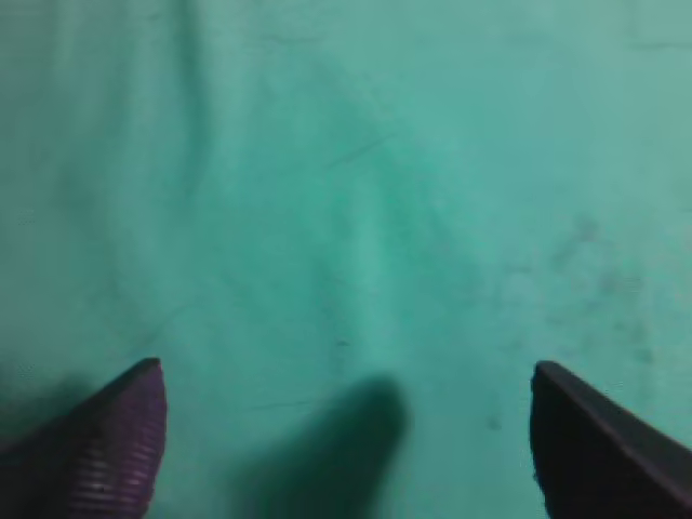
Prompt: Range to pixel (561, 442)? Report lengths in cm.
Response: approximately 10.0 centimetres

Prompt: Which of pixel (242, 461) and pixel (8, 37) is at the front, depth-wise?
Response: pixel (242, 461)

Prompt: Roughly how far is pixel (242, 461) from pixel (527, 329) in the actual scene? Report lengths in cm.
Response: approximately 10.8 centimetres

Prompt: What's the camera's distance to pixel (403, 294)? Report lengths in cm.
Response: approximately 18.5 centimetres

Prompt: Say the depth of pixel (150, 196). Report lengths in cm.
Response: approximately 20.3 centimetres

